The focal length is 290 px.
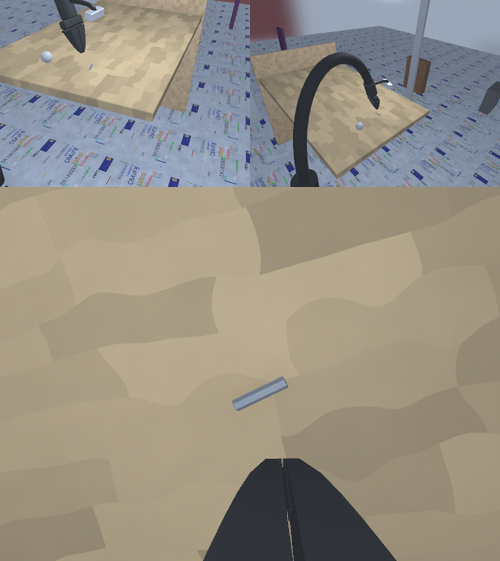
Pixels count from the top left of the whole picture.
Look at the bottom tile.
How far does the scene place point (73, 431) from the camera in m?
0.194

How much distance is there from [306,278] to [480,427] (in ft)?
0.434

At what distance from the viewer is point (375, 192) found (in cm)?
16.0

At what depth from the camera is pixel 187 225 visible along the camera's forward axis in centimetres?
17.3

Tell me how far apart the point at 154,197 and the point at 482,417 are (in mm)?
230

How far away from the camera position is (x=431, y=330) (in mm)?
165

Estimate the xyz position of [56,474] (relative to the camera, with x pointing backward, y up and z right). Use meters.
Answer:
(-0.199, -0.069, -0.132)

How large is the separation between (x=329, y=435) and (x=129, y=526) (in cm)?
14.7

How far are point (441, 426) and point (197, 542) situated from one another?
169mm

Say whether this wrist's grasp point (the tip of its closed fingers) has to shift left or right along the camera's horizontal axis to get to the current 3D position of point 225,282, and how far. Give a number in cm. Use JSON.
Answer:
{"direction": "left", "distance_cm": 2.9}

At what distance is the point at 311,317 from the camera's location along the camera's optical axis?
17.1 cm

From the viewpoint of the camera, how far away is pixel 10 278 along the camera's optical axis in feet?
0.616

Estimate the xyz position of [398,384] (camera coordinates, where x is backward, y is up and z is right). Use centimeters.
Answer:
(-17.0, -0.7, 8.7)

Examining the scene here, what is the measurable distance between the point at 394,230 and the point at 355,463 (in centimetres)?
13.6

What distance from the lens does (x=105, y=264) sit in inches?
7.10

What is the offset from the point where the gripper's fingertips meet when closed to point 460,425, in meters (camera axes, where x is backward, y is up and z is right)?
(-0.042, 0.009, 0.108)

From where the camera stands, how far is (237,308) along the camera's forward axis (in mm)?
175

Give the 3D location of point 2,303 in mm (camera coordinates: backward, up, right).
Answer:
(-190, 46, -161)

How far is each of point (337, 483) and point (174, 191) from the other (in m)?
0.201

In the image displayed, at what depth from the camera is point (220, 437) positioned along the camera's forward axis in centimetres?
18.4

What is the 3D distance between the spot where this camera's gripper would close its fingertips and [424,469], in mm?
103
